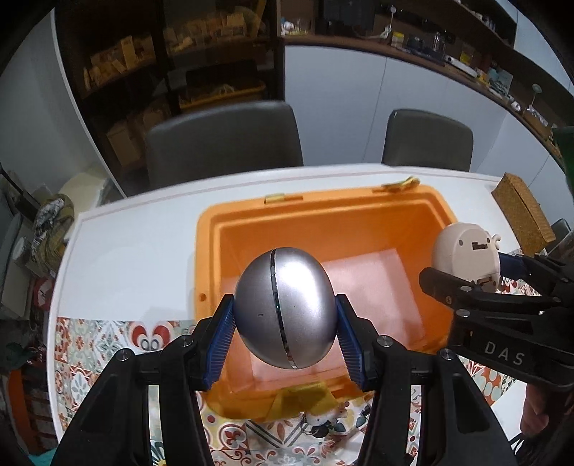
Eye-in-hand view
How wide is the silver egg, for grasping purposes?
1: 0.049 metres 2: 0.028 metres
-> 1
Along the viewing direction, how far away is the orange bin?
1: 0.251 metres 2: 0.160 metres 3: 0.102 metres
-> 1
